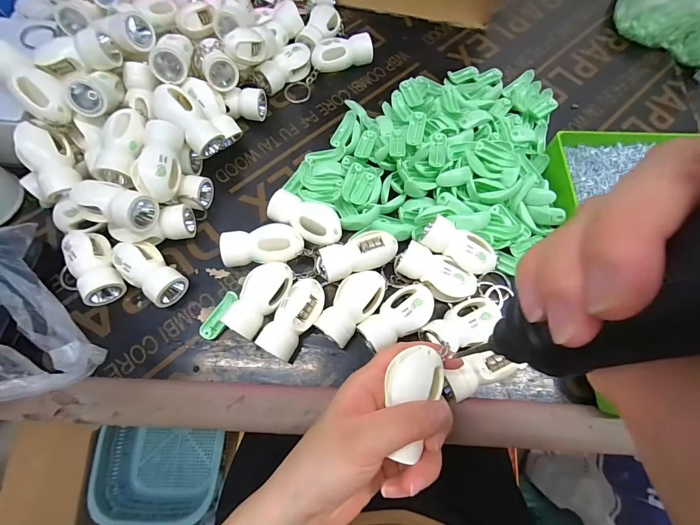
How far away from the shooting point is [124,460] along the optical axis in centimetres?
73.5

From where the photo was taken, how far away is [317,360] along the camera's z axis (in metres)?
0.276

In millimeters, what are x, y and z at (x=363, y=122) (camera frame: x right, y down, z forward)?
(14, -143, 347)

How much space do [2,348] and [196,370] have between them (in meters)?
0.115

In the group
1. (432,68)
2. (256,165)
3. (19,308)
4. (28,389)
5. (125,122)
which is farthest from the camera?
(432,68)

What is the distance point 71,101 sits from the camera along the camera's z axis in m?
0.273

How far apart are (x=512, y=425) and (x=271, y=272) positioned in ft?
0.694

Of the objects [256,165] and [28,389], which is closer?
[28,389]

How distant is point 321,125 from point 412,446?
12.13 inches

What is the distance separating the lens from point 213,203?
32.4cm

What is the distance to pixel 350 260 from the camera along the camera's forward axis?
27.9 cm

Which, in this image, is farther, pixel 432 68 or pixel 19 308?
pixel 432 68

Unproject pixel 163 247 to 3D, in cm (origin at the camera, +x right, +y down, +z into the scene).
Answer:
(-16.5, -1.3, 29.9)

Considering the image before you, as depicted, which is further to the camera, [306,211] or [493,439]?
[306,211]

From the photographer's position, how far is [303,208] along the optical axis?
29.5cm

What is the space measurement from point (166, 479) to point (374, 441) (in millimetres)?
795

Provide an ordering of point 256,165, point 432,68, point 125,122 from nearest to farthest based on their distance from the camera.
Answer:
point 125,122, point 256,165, point 432,68

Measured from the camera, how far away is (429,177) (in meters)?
0.308

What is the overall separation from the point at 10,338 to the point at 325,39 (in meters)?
0.380

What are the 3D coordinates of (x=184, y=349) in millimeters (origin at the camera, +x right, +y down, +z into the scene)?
(-135, 71, 275)

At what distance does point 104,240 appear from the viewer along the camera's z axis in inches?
11.59

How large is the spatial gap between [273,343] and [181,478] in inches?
28.31

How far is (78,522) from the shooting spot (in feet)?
2.211
